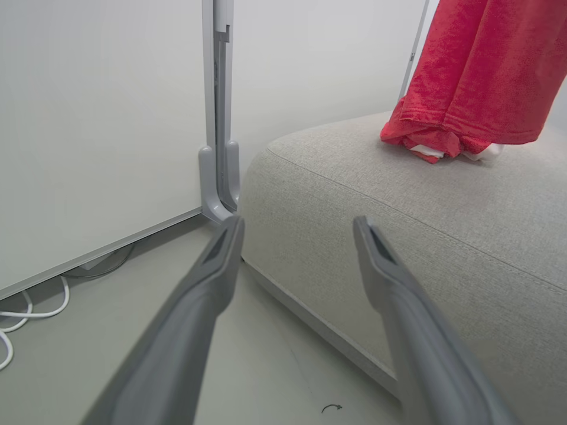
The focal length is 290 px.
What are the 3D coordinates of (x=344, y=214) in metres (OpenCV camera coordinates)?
(0.079, 0.002, 0.369)

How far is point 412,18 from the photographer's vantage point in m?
1.126

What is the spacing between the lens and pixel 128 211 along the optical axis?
63.0 cm

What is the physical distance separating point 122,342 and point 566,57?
75.5 cm

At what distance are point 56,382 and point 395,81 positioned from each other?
1.469 m

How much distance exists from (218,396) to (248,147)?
585mm

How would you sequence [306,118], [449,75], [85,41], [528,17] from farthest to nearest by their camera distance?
[306,118] → [85,41] → [449,75] → [528,17]

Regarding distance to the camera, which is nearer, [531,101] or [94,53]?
[531,101]

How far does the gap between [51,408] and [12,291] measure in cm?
22.0

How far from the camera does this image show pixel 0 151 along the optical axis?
0.434 meters

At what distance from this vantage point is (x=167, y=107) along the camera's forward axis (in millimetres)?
595

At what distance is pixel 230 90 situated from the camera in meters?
0.685

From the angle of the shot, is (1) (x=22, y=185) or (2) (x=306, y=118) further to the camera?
(2) (x=306, y=118)

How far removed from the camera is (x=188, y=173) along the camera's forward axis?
2.304 feet

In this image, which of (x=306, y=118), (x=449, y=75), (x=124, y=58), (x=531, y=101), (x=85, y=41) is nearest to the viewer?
(x=531, y=101)

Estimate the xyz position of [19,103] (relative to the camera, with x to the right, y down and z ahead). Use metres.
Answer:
(-0.381, -0.158, 0.426)

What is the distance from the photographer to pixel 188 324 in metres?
0.070

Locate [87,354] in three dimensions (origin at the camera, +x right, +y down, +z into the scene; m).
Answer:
(-0.331, 0.241, 0.512)

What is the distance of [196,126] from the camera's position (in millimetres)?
664

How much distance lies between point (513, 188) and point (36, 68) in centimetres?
68.2

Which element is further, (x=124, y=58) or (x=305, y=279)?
(x=124, y=58)

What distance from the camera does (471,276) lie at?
0.280m

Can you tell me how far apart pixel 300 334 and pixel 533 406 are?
37.4 centimetres
